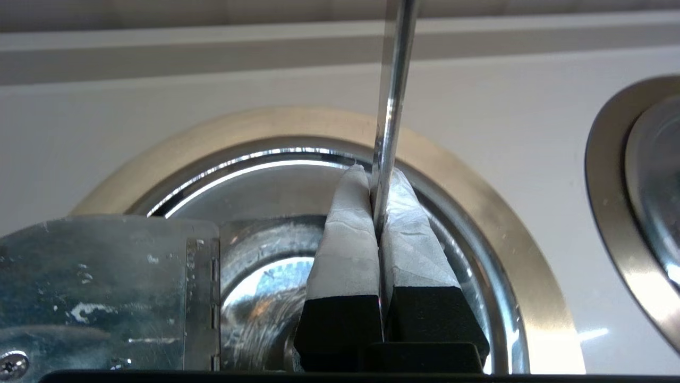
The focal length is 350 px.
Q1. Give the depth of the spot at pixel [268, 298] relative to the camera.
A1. around 19.3cm

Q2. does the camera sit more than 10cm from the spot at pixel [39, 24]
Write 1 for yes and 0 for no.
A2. 1

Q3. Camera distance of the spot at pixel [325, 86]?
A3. around 27.3cm

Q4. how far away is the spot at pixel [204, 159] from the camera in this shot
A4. around 22.4cm

